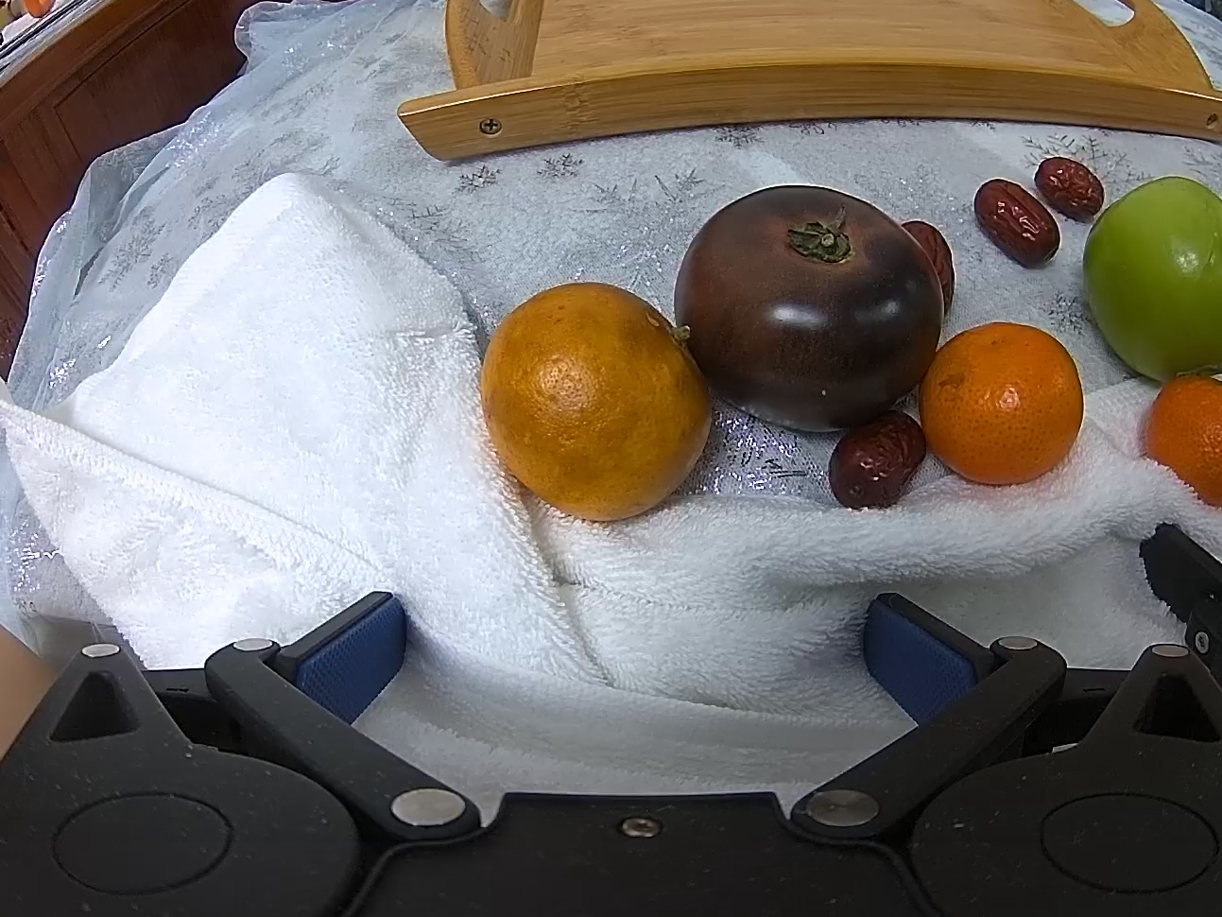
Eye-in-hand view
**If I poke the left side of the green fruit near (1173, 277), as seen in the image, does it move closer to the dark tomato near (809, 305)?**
No.

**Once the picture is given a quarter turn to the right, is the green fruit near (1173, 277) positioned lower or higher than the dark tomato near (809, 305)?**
Lower.

